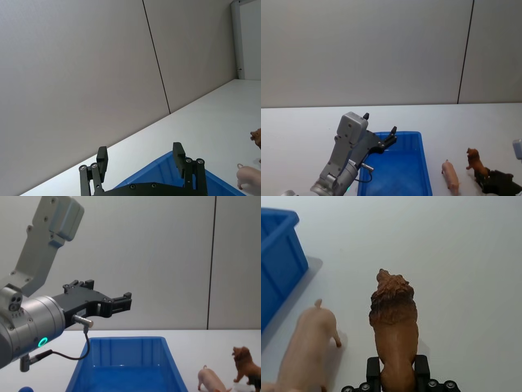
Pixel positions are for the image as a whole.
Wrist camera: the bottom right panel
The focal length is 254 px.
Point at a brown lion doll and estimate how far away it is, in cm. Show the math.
Pixel: (395, 322)
Edges: (375, 344), (418, 341)
Apparent size = sqrt((418 - 375)**2 + (344 - 341)**2) = 43 px
Physical size ~ 2.9 cm
Depth = focal length * physical size / apparent size = 254 * 2.9 / 43 = 17.1 cm
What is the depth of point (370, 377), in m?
0.15
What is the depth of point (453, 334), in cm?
24.3
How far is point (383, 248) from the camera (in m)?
0.34
